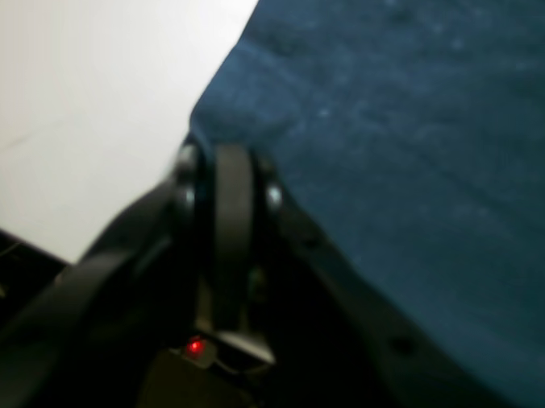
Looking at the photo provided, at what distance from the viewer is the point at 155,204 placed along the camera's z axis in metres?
0.09

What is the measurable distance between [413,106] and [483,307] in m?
0.08

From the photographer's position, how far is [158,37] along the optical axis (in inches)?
5.87

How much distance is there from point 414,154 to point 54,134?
0.13 m

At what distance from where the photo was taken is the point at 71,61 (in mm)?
143

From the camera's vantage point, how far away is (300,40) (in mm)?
162

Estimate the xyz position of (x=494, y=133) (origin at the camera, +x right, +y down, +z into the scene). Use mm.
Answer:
(81, -26, 173)

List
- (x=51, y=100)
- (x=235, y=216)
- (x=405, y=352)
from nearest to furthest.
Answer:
(x=405, y=352), (x=235, y=216), (x=51, y=100)

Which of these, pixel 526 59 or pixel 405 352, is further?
pixel 526 59

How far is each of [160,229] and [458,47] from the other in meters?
0.14

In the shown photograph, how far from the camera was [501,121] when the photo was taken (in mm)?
174

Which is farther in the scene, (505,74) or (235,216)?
(505,74)

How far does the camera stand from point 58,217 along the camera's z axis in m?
0.14

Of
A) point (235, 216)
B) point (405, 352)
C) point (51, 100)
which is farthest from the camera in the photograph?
point (51, 100)

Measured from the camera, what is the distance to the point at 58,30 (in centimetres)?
14.4

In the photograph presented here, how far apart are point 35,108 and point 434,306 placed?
15.5 centimetres

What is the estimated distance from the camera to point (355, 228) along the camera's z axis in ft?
0.53

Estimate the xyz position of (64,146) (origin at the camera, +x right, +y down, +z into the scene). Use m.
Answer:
(-0.070, -0.019, 0.138)

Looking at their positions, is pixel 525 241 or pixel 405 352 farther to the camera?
pixel 525 241

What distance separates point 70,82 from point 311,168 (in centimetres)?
8.9

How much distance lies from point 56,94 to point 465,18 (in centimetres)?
15.1

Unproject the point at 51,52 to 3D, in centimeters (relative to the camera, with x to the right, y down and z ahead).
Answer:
(-7.6, -5.2, 14.2)

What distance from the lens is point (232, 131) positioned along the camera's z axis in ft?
0.51
